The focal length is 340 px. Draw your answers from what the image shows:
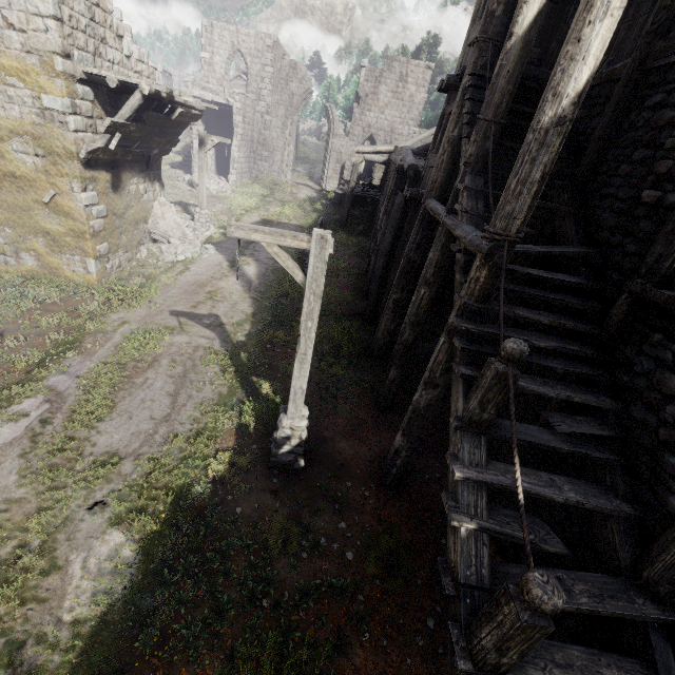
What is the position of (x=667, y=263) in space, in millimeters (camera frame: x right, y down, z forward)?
(4223, -953, 4324)

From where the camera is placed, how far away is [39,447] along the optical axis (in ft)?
20.9

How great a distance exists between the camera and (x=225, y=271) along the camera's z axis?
14438mm

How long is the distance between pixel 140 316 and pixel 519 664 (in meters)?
11.4

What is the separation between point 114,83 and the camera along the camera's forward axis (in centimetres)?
974

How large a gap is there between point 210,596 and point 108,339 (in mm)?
7397

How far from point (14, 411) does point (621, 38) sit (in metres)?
13.7

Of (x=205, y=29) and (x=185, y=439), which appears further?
(x=205, y=29)

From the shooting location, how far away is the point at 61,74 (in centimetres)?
910

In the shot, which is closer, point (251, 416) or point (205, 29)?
point (251, 416)

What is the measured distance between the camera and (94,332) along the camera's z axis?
963 cm

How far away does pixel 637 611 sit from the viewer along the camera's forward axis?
3527 millimetres

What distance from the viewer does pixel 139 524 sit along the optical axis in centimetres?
544

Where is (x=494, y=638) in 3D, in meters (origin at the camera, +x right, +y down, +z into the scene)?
(1.36, 2.62, 2.93)

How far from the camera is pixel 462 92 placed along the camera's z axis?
7.55 metres

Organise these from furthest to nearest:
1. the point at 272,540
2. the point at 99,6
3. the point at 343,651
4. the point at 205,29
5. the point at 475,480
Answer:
the point at 205,29 > the point at 99,6 > the point at 272,540 > the point at 343,651 > the point at 475,480

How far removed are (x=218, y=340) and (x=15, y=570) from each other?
6458 mm

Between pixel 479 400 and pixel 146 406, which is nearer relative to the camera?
pixel 479 400

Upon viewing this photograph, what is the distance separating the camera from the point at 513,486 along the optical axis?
391 centimetres

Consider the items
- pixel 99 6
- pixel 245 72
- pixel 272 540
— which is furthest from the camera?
pixel 245 72

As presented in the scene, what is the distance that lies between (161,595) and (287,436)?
296 centimetres

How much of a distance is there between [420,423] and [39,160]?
42.7ft

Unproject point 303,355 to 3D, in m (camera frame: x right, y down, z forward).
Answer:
(-0.60, 0.32, 5.93)
